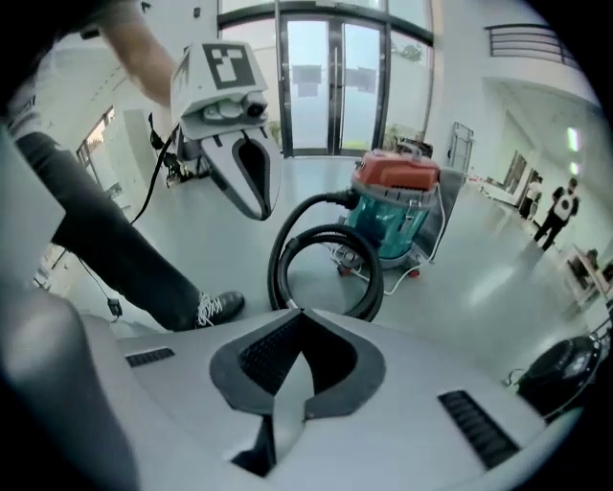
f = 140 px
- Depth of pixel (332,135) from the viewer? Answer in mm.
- About 2132 millimeters.
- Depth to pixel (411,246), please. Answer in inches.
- About 20.7 inches.
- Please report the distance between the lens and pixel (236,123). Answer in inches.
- About 5.0 inches.
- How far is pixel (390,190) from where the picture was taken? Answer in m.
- About 0.375 meters.
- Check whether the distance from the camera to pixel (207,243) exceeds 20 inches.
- Yes.
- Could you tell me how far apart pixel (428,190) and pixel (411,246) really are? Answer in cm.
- About 26.0 centimeters.
